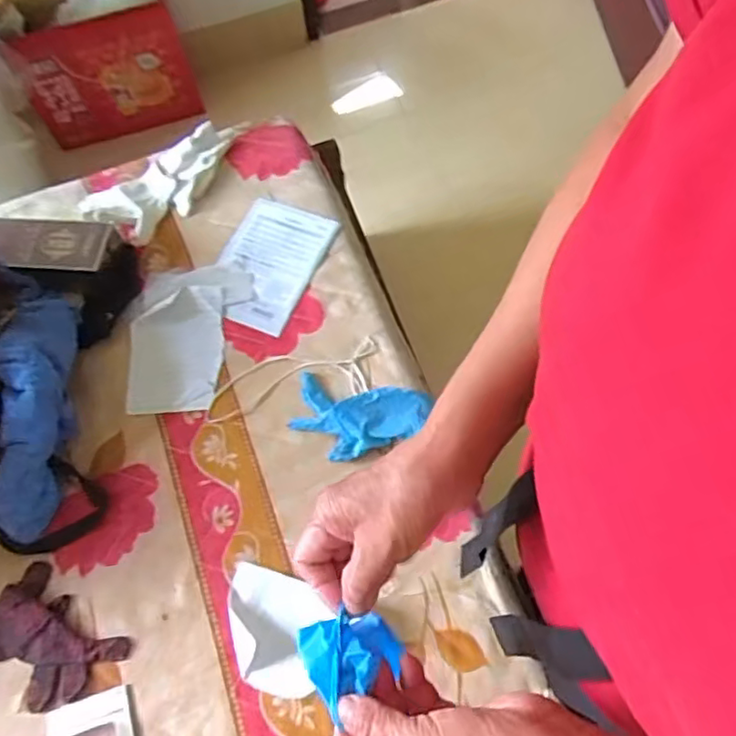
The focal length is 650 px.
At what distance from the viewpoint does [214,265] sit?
0.960m

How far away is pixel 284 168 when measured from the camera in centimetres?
105.1

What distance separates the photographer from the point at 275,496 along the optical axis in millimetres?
808

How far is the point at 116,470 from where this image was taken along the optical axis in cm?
83.9

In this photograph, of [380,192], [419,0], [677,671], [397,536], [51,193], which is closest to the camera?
[677,671]

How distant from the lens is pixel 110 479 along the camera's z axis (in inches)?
32.83

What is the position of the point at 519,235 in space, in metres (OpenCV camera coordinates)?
(0.384, -0.335, 1.646)

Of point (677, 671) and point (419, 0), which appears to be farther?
point (419, 0)

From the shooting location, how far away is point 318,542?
14.59 inches

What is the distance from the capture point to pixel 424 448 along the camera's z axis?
0.350 m

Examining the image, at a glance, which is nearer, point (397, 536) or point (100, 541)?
point (397, 536)

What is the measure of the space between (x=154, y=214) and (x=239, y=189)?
0.448ft

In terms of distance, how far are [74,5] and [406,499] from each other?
1.643m

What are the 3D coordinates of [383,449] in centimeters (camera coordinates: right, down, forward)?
(1.9, 10.4, 82.3)

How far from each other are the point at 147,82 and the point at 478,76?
2.827ft

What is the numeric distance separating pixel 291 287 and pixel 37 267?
35.9cm

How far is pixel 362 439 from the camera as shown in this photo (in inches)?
32.32

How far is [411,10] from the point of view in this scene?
187.2 centimetres

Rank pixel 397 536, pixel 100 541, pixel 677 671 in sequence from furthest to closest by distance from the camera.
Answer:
1. pixel 100 541
2. pixel 397 536
3. pixel 677 671

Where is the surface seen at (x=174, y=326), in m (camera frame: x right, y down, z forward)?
(-0.273, -0.058, 0.919)

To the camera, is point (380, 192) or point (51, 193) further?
point (380, 192)

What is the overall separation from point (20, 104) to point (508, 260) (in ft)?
4.031

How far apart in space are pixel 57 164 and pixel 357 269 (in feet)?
3.806
